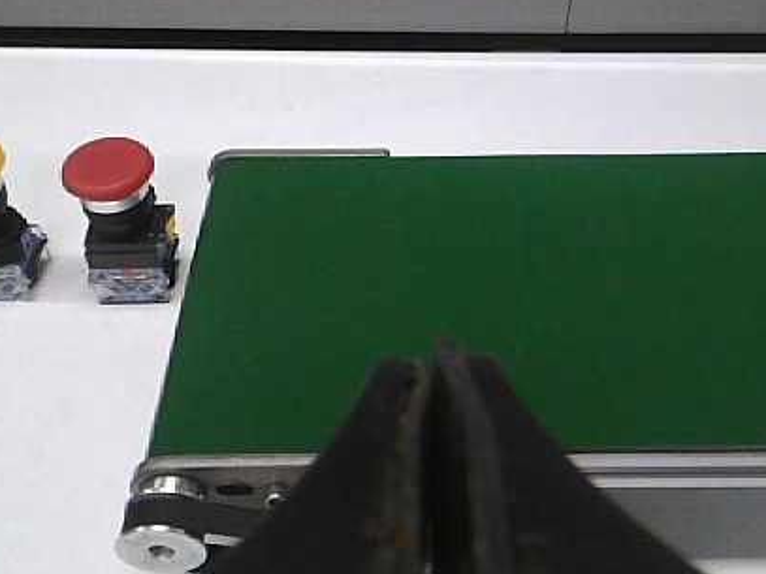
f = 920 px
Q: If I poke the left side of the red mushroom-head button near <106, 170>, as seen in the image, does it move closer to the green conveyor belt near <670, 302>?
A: Yes
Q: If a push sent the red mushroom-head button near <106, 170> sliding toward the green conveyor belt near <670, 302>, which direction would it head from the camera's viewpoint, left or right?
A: Right
